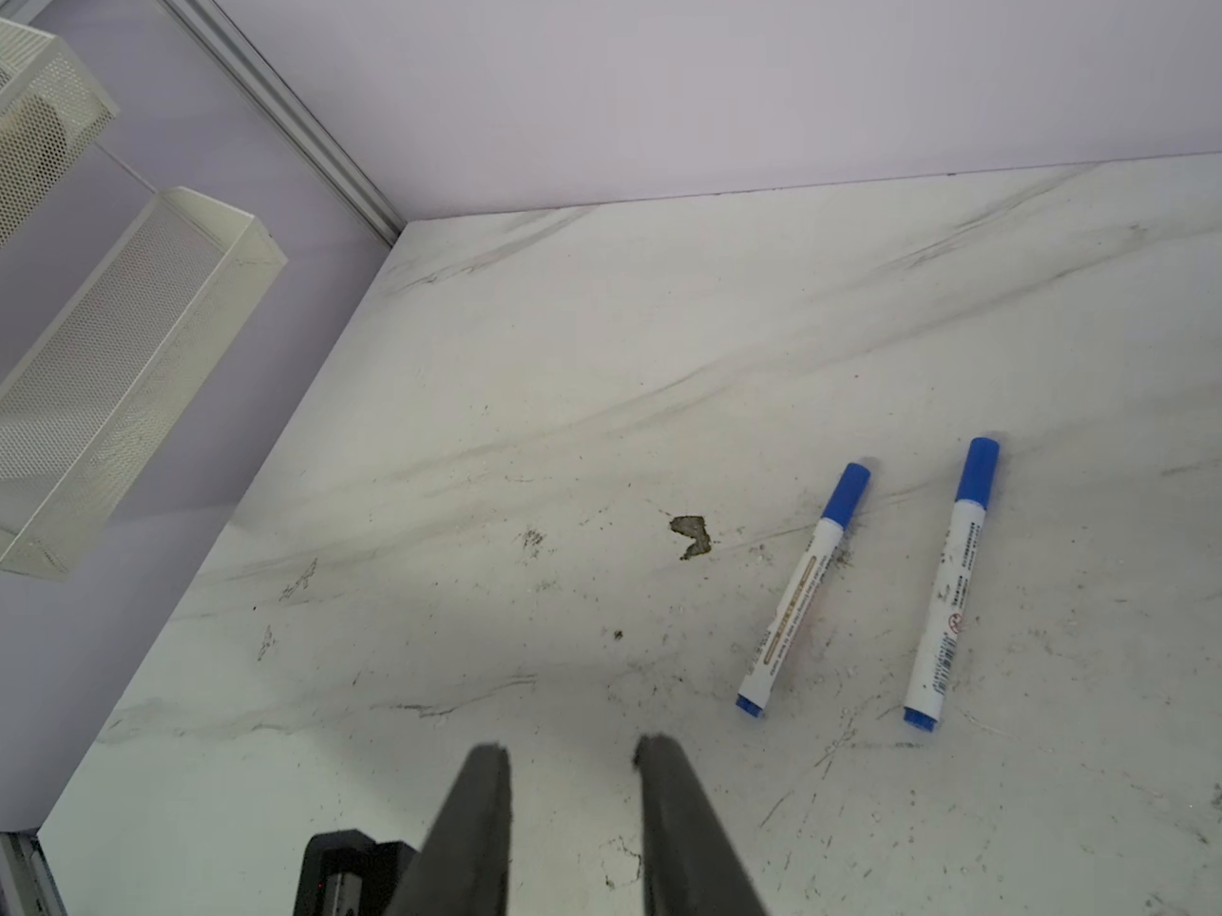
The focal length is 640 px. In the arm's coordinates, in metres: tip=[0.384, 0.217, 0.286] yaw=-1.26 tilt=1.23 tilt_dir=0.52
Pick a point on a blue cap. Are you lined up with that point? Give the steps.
Blue cap: at (985, 450)
Spot straight below the gripper: (872, 906)
Gap right in the picture ~ 0.109 m
Gap up in the picture ~ 0.169 m
Picture right, in the arm's axes = (cos(yaw), sin(yaw)) = (cos(-1.26), sin(-1.26)) = (0.306, -0.952)
Picture up, in the arm's axes = (-sin(yaw), cos(yaw)) = (0.952, 0.306)
Move = gap right * picture right + gap up * picture up = 0.109 * (0.306, -0.952) + 0.169 * (0.952, 0.306) = (0.194, -0.052) m
Target = tip + move = (0.384, 0.217) + (0.194, -0.052) = (0.578, 0.165) m
Length of the move = sqrt(0.194**2 + (-0.052)**2) = 0.201 m
Lined up (within 0.02 m)? 0.201 >= 0.02, so no
